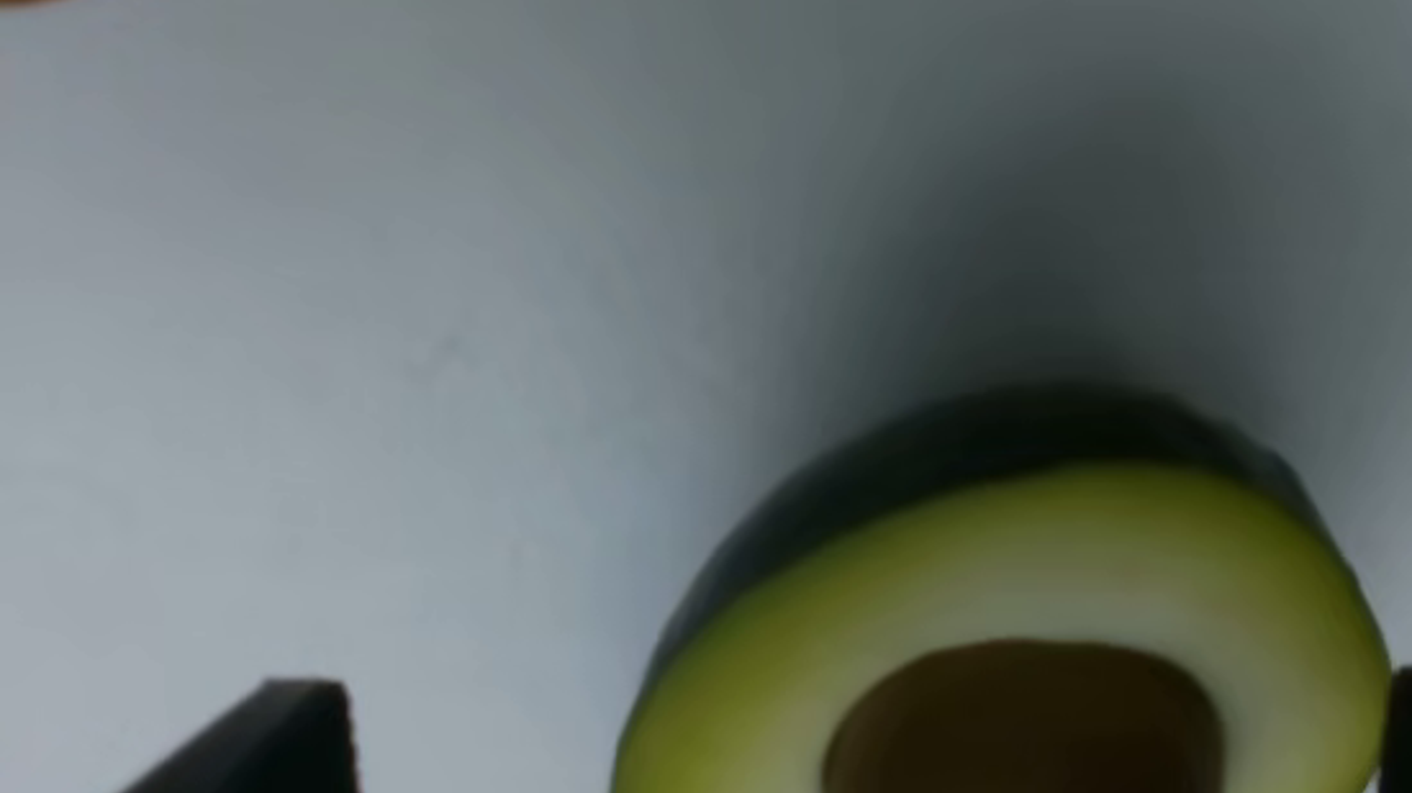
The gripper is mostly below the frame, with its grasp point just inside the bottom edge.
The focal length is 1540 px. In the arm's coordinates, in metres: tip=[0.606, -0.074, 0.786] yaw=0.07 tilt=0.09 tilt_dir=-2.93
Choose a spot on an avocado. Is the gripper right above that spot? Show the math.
Avocado: at (1023, 686)
Spot straight below the gripper: (883, 684)
Offset right in the image ≈ 0.011 m
Offset up in the image ≈ 0.000 m
Image right, in the arm's axes = (cos(yaw), sin(yaw)) = (cos(0.07), sin(0.07)) = (0.998, 0.070)
Image up, in the arm's axes = (-sin(yaw), cos(yaw)) = (-0.070, 0.998)
Move = offset right × image right + offset up × image up = 0.011 × (0.998, 0.070) + 0.000 × (-0.070, 0.998) = (0.011, 0.001) m
New position = tip + move = (0.606, -0.074) + (0.011, 0.001) = (0.617, -0.073) m
Length of the move = √(0.011² + 0.001²) = 0.011 m
Lined up (within 0.02 m)? 0.011 < 0.02, so yes
